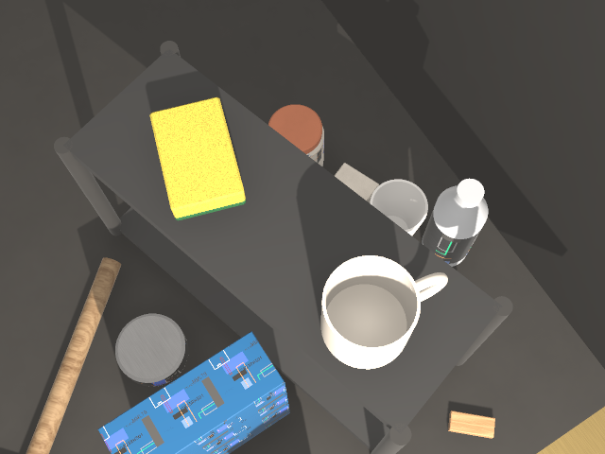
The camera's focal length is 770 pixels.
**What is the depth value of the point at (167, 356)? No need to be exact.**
The camera sees the point at (167, 356) at a depth of 92 cm.

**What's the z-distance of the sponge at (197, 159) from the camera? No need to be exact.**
The scene depth at the sponge at (197, 159) is 76 cm.

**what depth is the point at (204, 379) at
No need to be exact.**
The distance from the camera to the point at (204, 379) is 74 cm.

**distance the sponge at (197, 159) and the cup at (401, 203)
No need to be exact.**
The Euclidean distance from the sponge at (197, 159) to the cup at (401, 203) measures 33 cm.

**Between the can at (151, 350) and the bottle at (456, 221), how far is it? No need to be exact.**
The estimated distance from the can at (151, 350) to the bottle at (456, 221) is 39 cm.

